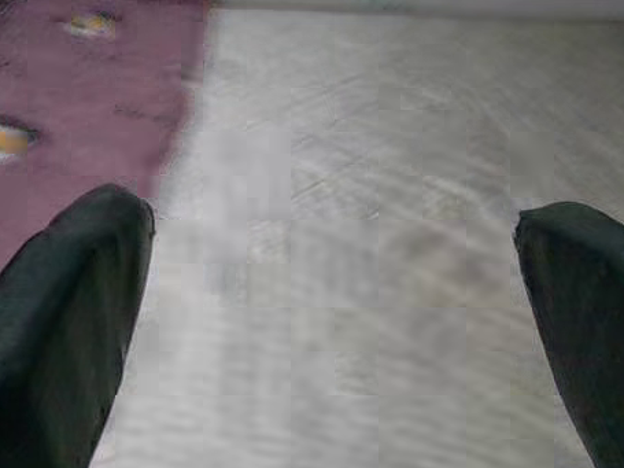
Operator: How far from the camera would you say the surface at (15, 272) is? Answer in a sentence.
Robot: From where the picture was taken, the surface at (15, 272) is about 0.067 m away.
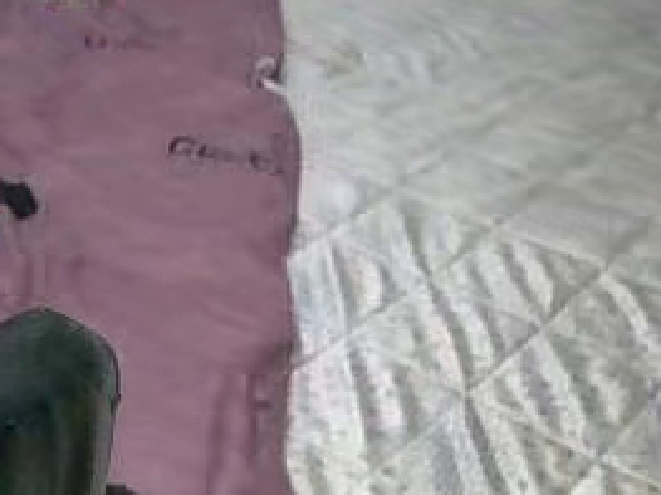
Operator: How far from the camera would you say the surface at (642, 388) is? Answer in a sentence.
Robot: From where the picture was taken, the surface at (642, 388) is about 0.680 m away.
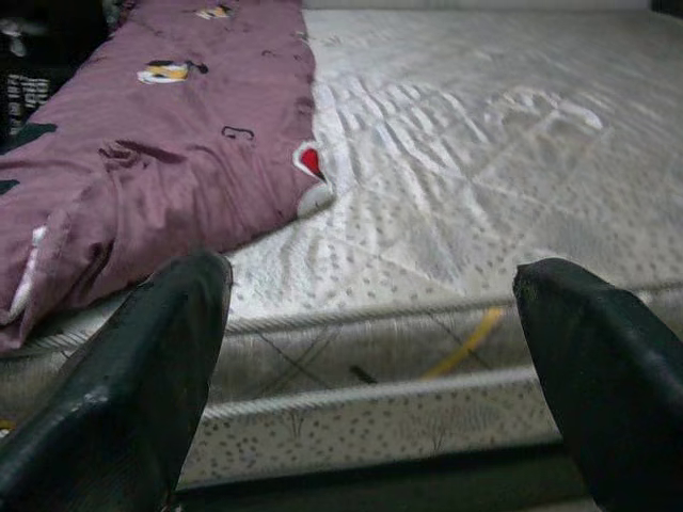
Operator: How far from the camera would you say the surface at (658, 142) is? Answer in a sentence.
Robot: From where the picture was taken, the surface at (658, 142) is about 0.672 m away.
